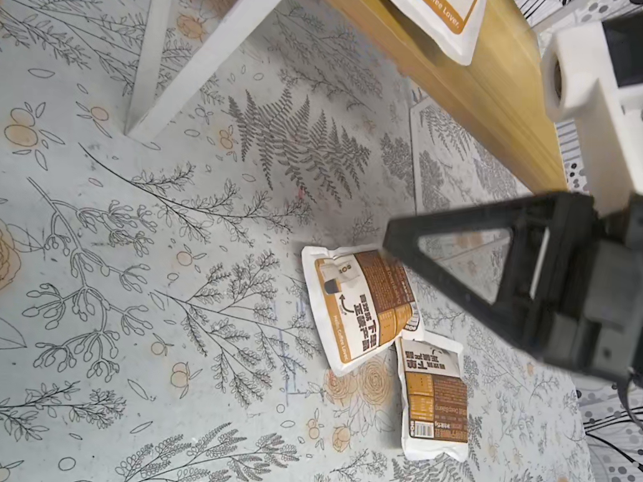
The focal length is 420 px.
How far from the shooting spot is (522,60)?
1.165 feet

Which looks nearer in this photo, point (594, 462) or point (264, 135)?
point (264, 135)

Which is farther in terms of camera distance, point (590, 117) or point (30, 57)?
point (30, 57)

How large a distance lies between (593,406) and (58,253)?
0.805 metres

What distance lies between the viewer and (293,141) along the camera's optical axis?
38.1cm

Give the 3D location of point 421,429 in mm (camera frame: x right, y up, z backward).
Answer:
(85, -150, -335)

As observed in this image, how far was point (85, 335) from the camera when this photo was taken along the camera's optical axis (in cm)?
23.8

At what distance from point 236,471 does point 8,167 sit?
0.193 meters

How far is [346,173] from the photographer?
1.358 feet

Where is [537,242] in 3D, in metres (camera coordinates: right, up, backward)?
(0.090, -0.001, -0.162)

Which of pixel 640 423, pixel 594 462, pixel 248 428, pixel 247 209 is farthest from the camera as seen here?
pixel 594 462

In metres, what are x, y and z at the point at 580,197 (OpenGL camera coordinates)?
(0.102, 0.016, -0.152)

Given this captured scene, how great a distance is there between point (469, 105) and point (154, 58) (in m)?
0.213

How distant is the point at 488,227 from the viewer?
0.175 m

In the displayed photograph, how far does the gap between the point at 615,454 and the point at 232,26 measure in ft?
2.677

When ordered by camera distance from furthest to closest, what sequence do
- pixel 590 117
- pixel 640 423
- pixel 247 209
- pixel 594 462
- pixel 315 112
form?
1. pixel 594 462
2. pixel 640 423
3. pixel 315 112
4. pixel 247 209
5. pixel 590 117

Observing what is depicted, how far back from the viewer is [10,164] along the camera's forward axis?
0.811ft

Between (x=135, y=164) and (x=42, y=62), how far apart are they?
2.50 inches

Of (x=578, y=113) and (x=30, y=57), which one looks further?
(x=30, y=57)

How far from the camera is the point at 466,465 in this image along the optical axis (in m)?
0.393

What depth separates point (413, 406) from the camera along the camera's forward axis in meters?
0.341

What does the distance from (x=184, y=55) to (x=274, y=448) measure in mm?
265

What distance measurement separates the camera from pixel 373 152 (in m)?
0.453
